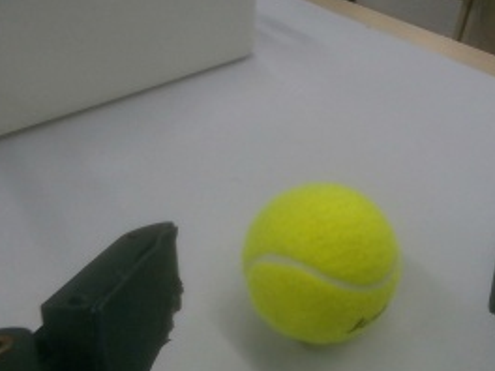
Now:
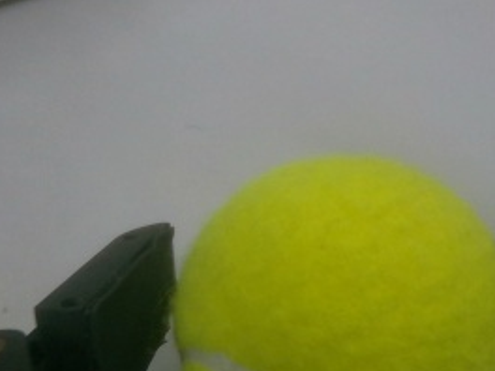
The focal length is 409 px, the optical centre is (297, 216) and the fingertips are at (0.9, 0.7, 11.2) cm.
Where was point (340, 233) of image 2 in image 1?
[317, 205]
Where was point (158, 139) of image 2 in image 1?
[210, 182]
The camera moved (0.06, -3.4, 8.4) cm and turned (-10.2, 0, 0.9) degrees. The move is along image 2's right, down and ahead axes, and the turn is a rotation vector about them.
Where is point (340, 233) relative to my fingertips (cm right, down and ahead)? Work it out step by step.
Same point in image 1: (317, 205)
Lens distortion: small
With the camera's turn undone = (317, 205) rotated by (10.2, 0, -0.9) degrees = (317, 131)
Disparity in y = 131 - 233 = -102 px
Pixels from centre = 131 - 216 = -85 px
Depth = (focal length * move down - pixels from centre * move ahead) / disparity = (409 * (-3.4) - (-85) * 8.4) / (-102) = (-1390.6 - (-714)) / (-102) = -676.6 / (-102) = 6.6 cm
Right of the camera = (x - centre x) * depth / focal length = (340 - 297) * 6.6 / 409 = 0.7 cm
Down from the camera = (y - centre y) * depth / focal length = (233 - 216) * 6.6 / 409 = 0.3 cm
Offset = (right, down, depth) - fingertips = (0.7, 0.3, 6.6) - (0.9, 0.7, 11.2) = (-0.2, -0.4, -4.6) cm
Between the fingers? maybe
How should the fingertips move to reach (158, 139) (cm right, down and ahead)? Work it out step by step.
Same point in image 1: (210, 182)
Lens distortion: small
With the camera's turn undone = (210, 182) rotated by (10.2, 0, -0.9) degrees = (206, 108)
Disparity in x = 206 - 158 = 48 px
Pixels from centre = 206 - 297 = -91 px
Depth = (focal length * move right - pixels from centre * move ahead) / disparity = (409 * 0.06 - (-91) * 8.4) / 48 = (24.54 - (-764.4)) / 48 = 788.94 / 48 = 16.4 cm
Right of the camera = (x - centre x) * depth / focal length = (158 - 297) * 16.4 / 409 = -5.6 cm
Down from the camera = (y - centre y) * depth / focal length = (139 - 216) * 16.4 / 409 = -3.1 cm
Offset = (right, down, depth) - fingertips = (-5.6, -3.1, 16.4) - (0.9, 0.7, 11.2) = (-6.5, -3.8, 5.2) cm
Between the fingers? no
